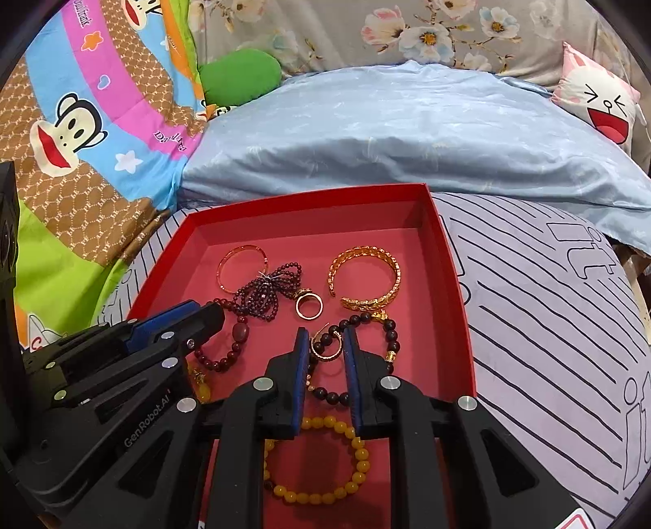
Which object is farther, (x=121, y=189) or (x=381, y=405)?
(x=121, y=189)

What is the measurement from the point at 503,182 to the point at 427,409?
1.155 ft

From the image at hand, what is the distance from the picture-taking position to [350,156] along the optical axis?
1.065 ft

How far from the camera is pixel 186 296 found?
226mm

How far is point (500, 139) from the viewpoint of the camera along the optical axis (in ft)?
0.873

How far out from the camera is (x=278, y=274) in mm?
199

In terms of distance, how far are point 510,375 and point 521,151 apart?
317 millimetres

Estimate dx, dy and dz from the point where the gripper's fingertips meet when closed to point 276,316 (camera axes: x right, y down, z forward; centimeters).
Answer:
(-4.1, -0.3, 6.3)

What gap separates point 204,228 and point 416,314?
22.6cm

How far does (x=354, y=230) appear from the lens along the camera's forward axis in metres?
0.231

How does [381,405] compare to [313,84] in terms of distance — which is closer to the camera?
[381,405]

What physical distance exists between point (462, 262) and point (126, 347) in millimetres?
241

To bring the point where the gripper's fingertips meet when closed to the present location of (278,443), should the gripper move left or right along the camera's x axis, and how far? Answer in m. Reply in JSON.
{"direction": "left", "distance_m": 0.031}

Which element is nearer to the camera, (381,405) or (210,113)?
(381,405)

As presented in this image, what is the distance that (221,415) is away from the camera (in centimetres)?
6.7

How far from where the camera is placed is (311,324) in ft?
0.597

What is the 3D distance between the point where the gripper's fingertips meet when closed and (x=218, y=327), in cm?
6.8

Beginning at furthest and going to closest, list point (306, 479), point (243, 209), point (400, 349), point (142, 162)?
point (142, 162)
point (243, 209)
point (400, 349)
point (306, 479)

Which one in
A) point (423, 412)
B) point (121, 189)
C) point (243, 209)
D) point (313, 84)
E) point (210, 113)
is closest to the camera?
point (423, 412)

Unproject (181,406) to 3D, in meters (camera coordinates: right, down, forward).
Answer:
(-0.046, 0.042, 0.061)

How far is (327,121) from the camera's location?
1.235 feet

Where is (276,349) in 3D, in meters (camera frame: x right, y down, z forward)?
(-0.036, 0.055, 0.174)

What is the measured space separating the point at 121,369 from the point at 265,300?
0.138 m

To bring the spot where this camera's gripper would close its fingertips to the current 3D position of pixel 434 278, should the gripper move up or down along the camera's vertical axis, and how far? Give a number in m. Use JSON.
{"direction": "up", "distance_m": 0.033}

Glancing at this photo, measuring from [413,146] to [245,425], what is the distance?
342 mm

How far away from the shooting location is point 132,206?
13.34 inches

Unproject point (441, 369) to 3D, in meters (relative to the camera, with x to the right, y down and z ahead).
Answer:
(0.070, 0.058, 0.135)
